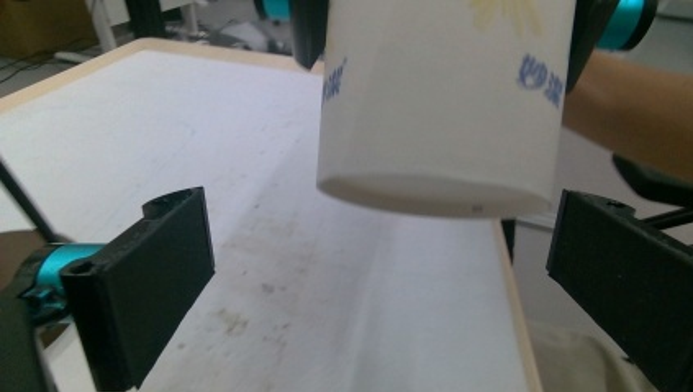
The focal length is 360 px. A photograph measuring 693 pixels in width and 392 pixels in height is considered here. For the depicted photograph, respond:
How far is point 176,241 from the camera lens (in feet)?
0.246

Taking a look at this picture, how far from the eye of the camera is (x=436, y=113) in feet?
0.214

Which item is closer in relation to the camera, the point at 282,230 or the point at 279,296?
the point at 279,296

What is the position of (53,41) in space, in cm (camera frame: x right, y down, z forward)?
(-163.2, -85.7, 197.1)

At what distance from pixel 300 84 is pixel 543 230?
3.460 feet

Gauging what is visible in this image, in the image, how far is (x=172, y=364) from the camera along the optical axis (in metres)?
0.192

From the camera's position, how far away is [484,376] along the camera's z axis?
0.202 meters

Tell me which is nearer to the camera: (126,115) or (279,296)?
(279,296)

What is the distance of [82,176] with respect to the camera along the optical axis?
306mm

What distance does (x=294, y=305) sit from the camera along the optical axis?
8.93 inches

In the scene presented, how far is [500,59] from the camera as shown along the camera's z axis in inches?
2.58

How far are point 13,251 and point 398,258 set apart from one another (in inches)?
10.03

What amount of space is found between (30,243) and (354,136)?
0.877 ft

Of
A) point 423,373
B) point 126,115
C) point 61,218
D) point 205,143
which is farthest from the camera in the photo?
point 126,115

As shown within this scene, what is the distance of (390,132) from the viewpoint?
0.067 meters

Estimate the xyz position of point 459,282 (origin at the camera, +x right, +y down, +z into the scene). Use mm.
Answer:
(81, 62, 253)

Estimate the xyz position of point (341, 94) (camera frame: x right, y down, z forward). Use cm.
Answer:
(-0.1, -2.1, 7.5)

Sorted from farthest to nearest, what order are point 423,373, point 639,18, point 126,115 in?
point 126,115 > point 423,373 > point 639,18

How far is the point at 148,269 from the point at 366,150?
0.153 feet

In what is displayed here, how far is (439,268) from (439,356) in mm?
69

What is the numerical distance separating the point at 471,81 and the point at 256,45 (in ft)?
6.561

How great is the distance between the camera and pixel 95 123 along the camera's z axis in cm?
37.3

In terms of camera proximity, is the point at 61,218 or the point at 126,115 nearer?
the point at 61,218
